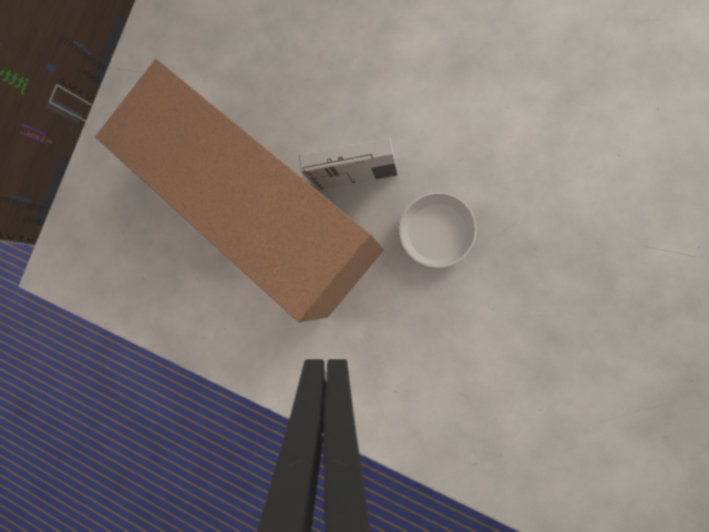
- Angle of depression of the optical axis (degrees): 79
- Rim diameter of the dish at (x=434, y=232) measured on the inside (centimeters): 5.9
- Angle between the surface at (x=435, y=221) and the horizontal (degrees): 0
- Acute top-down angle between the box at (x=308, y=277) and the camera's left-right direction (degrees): 40
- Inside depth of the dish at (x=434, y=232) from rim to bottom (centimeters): 1.2
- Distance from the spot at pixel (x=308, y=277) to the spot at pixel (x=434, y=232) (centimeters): 12.8
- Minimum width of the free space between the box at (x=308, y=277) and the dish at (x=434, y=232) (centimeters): 1.6
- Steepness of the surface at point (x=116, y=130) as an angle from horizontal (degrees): 0
